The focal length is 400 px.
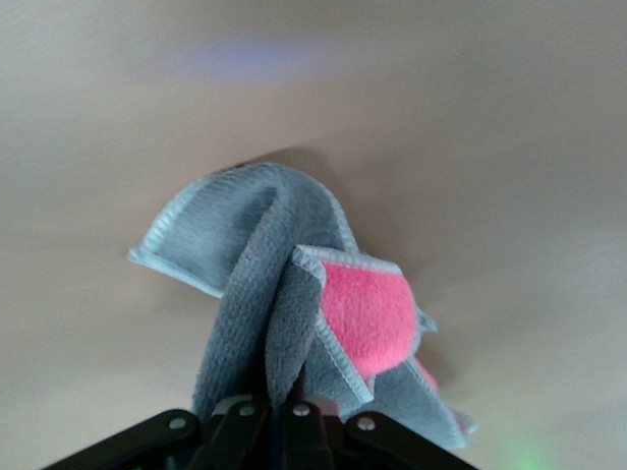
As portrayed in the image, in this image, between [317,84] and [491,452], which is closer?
[317,84]

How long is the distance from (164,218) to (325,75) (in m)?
0.08

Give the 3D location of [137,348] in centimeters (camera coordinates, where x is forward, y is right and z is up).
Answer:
(19.7, -8.9, -5.7)

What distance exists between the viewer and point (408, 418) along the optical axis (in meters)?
0.21

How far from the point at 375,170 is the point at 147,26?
9.5 centimetres

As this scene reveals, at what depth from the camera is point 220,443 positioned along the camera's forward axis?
0.10 m

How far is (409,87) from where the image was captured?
14.6 centimetres

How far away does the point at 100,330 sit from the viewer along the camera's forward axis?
187 mm

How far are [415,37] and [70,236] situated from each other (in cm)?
15.2

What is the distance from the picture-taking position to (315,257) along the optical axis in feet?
0.46

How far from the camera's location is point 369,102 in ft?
0.48

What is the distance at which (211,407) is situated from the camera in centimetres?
12.8

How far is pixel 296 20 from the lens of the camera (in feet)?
0.42

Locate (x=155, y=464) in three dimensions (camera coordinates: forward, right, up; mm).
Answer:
(99, -40, -58)

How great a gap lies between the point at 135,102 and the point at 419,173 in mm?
112

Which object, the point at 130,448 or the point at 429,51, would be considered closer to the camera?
the point at 130,448

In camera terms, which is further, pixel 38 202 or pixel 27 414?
pixel 27 414

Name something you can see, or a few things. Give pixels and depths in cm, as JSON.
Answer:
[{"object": "cloth", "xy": [280, 287], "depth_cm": 13.7}]
